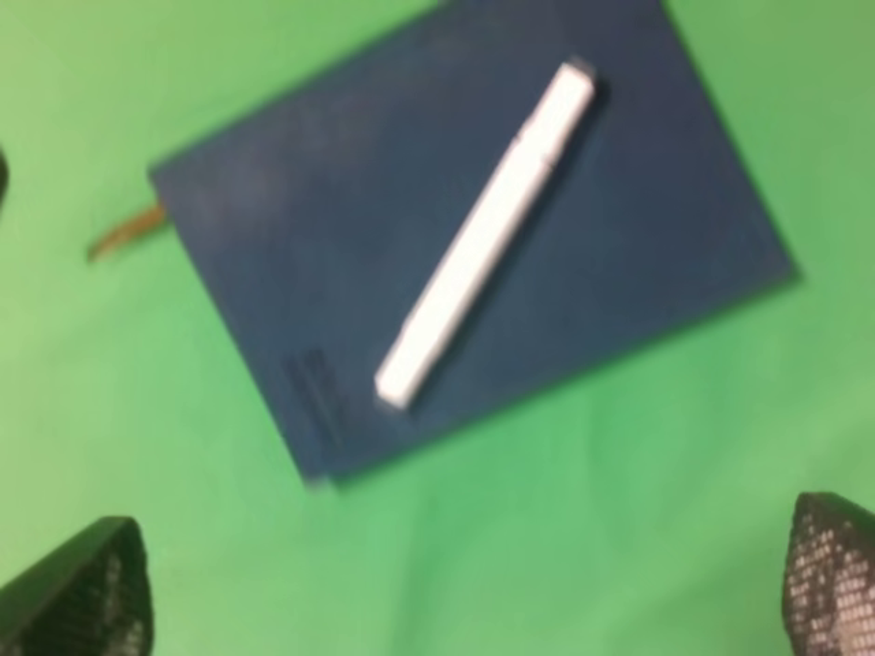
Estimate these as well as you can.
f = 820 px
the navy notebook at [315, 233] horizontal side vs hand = Left
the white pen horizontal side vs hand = Right
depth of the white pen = 321 millimetres
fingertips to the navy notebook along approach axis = 235 millimetres
